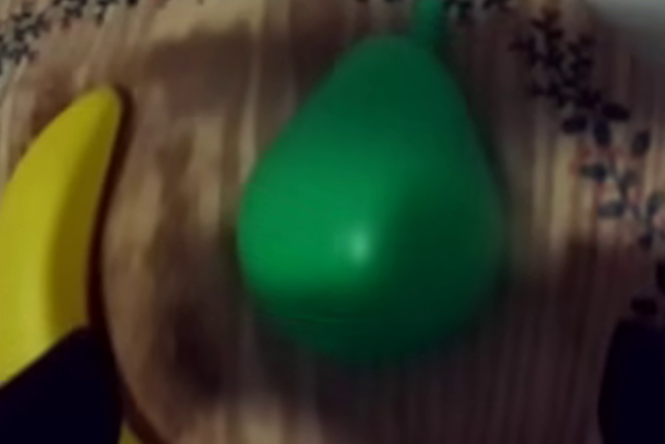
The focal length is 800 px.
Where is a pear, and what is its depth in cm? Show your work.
Pixel: (370, 210)
Edges: (325, 79), (408, 352)
Apparent span = sqrt((408 - 325)**2 + (352 - 79)**2) = 285 px
Actual span ~ 7.0 cm
Distance = focal length * actual span / apparent span = 800 * 7.0 / 285 = 19.6 cm
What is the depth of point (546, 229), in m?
0.213
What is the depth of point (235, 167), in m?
0.238
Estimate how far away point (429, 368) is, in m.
0.222
